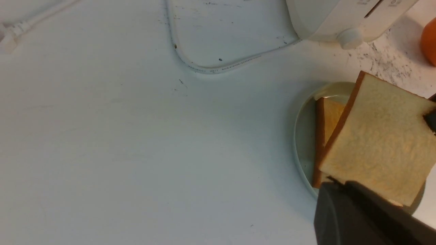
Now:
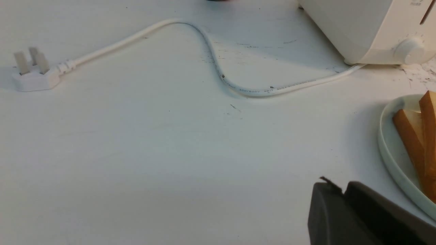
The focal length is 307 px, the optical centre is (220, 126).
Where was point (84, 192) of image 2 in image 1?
[47, 165]
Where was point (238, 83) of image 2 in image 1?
[190, 54]
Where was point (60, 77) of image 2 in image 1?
[16, 40]
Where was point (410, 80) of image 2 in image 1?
[349, 55]
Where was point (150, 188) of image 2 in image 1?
[100, 162]
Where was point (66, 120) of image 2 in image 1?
[26, 93]
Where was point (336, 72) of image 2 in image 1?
[284, 44]
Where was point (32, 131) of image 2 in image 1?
out of view
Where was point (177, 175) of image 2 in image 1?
[123, 151]
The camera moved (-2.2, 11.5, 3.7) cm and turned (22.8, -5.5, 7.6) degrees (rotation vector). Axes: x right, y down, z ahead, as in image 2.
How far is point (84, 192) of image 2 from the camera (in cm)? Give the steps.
In image 1: (47, 165)
Lens distortion: small
Without the rotation = (47, 165) rotated by (-22.8, 5.5, -7.6) degrees = (77, 322)
Parallax in y = 322 − 192 = 130 px
Pixels from centre = 322 − 126 = 196 px
Depth = (focal length × move down − pixels from centre × move ahead) ÷ parallax = (307 × 11.5 − 196 × 3.7) ÷ 130 = (3530.5 − 725.2) ÷ 130 = 2805.3 ÷ 130 = 21.6 cm
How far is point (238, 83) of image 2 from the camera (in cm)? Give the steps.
In image 1: (190, 54)
Lens distortion: small
Without the rotation = (190, 54) rotated by (-22.8, 5.5, -7.6) degrees = (219, 180)
Parallax in y = 180 − 83 = 97 px
Pixels from centre = 180 − 126 = 54 px
Depth = (focal length × move down − pixels from centre × move ahead) ÷ parallax = (307 × 11.5 − 54 × 3.7) ÷ 97 = (3530.5 − 199.8) ÷ 97 = 3330.7 ÷ 97 = 34.3 cm
